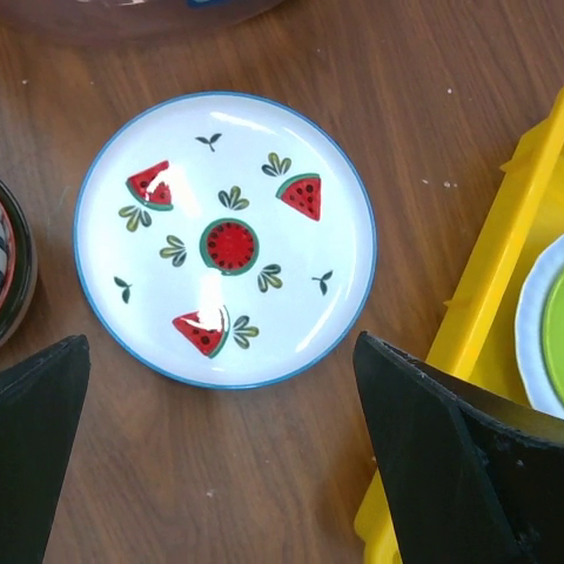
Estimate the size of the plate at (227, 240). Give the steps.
Real size ≈ 20.5 cm
Opposite edges: (74, 240), (375, 240)
Size in the image = 375 − 74 = 301 px
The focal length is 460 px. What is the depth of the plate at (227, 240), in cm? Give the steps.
Depth = focal length × real size ÷ size in the image = 460 × 20.5 ÷ 301 = 31.3 cm
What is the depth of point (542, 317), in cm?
31.7
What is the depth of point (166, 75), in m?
0.345
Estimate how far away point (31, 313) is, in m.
0.305
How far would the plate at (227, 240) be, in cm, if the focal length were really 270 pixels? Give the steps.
Depth = focal length × real size ÷ size in the image = 270 × 20.5 ÷ 301 = 18.4 cm
